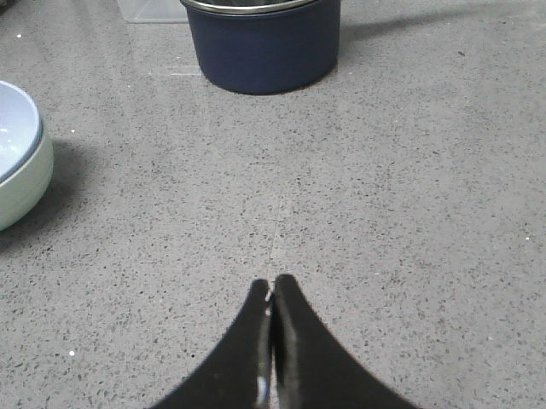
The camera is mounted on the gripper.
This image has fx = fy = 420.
### What is the distance between the camera and the point at 176,275, in mm? Roughly is fine. Say it as you would aloud.
two hundred eighty-six millimetres

### How far away does the point at 472,262 sit from the point where this was shot, in mm? Roughly is fine. Say it as you would aloud.
two hundred seventy-five millimetres

### What's the range from the camera to the point at 136,205, in mm? Roughly is fine. Say it as you would aloud.
three hundred thirty-five millimetres

### how far away is the point at 311,162 from the point at 136,205
Report lengths in mm. Roughly is fine. Say it as you would aloud.
one hundred forty-seven millimetres

### Looking at this photo, what's the depth of the point at 490,112, in mm? Roughly is fine. Say it as you would aloud.
three hundred eighty-four millimetres

### Which is the far one, the point at 146,282 or the point at 311,162?
the point at 311,162

### Give me the range from the camera to the point at 249,20. Report lengths in mm. Roughly is fine. Say it as you would aloud.
three hundred seventy-six millimetres

### need distance the point at 176,275 to the point at 472,262
Report lengths in mm. Roughly is fine. Say it as you would aloud.
one hundred ninety-six millimetres

